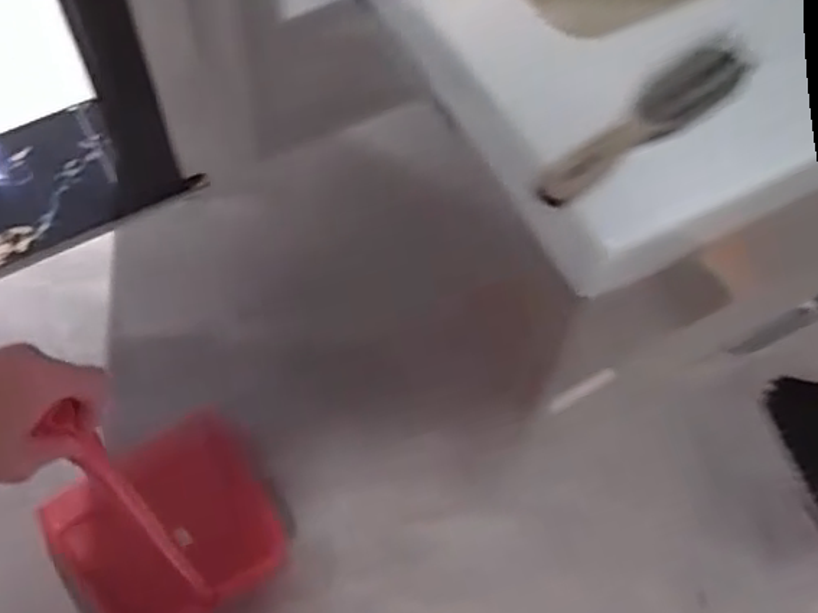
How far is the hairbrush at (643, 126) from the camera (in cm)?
45.4
